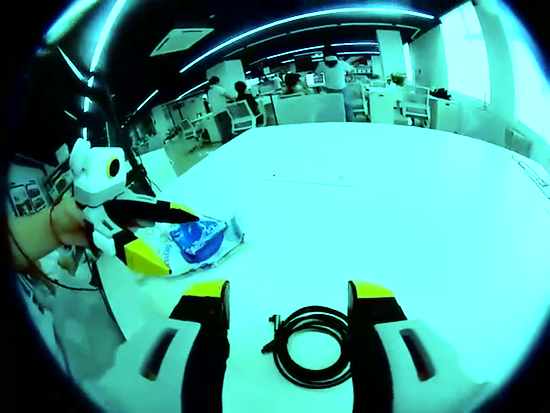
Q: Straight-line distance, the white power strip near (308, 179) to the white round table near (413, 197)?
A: 27.9 cm
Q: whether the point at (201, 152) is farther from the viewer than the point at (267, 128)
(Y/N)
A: Y
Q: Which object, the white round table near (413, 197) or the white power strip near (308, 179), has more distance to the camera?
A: the white power strip
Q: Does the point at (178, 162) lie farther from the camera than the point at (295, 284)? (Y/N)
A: Y
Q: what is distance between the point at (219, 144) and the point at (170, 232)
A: 402.7 cm
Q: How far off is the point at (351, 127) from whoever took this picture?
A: 78.7 cm
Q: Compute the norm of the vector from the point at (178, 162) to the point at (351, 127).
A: 415.7 cm
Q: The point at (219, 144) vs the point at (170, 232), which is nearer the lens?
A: the point at (170, 232)
